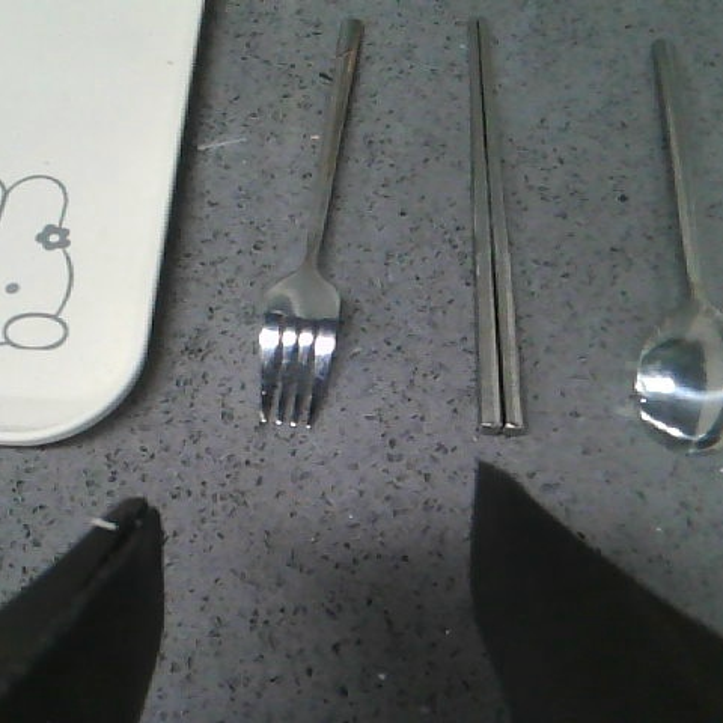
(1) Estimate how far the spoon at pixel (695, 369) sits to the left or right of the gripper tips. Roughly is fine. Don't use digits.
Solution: twelve centimetres right
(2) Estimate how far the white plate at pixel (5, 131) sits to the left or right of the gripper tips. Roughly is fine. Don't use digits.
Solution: twelve centimetres left
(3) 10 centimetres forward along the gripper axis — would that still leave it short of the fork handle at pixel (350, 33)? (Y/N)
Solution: Y
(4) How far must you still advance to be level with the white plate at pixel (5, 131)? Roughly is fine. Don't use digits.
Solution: twenty centimetres
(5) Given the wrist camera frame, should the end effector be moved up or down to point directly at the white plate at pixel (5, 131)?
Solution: up
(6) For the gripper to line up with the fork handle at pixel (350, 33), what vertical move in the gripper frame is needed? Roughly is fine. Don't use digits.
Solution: eight centimetres up
